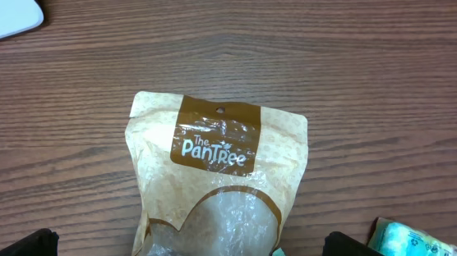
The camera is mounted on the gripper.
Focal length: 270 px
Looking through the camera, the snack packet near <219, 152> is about 21.9 centimeters away.
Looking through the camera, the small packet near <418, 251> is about 19.6 centimeters away.
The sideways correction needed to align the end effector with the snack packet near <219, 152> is 1.8 centimeters to the right.
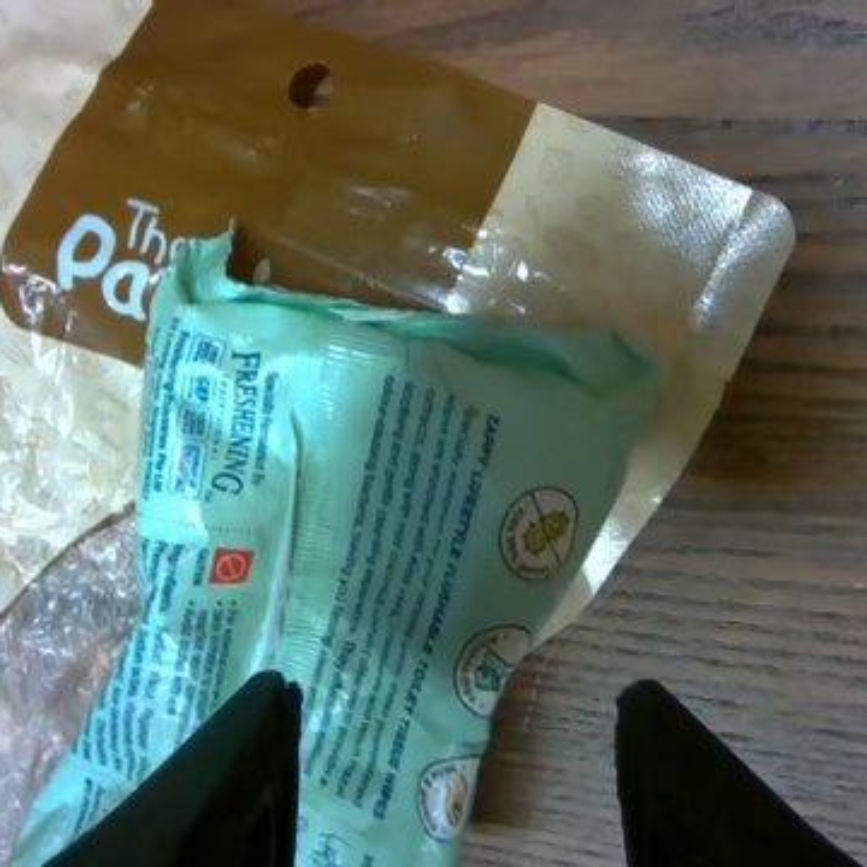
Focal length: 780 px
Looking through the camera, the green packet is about 9.8 centimeters away.
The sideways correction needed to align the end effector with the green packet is 1.2 centimeters to the left.
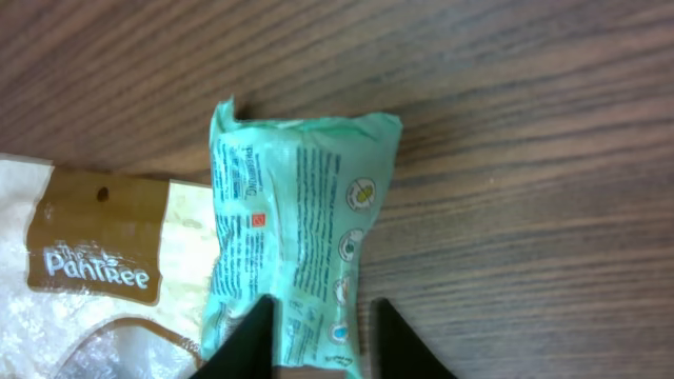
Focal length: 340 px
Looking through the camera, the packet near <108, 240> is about 16.5 centimeters away.
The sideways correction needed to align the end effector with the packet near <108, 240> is 11.0 centimeters to the left.
